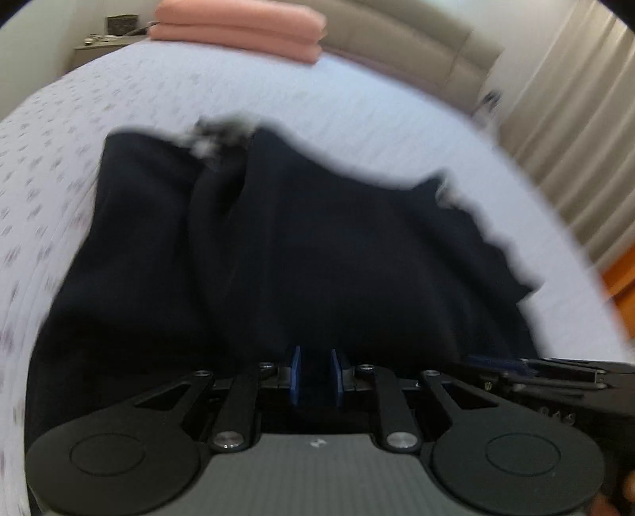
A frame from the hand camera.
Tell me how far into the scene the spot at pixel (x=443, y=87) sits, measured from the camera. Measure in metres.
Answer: Depth: 1.444 metres.
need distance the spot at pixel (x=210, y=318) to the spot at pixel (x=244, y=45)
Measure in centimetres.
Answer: Estimated: 100.7 centimetres.
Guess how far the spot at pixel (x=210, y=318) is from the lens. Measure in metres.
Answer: 0.163 metres from the camera.
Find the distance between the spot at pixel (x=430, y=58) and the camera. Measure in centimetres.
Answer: Around 130.2 centimetres.
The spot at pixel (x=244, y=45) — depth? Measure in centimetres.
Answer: About 75.0 centimetres.
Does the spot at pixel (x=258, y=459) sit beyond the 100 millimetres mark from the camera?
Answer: no
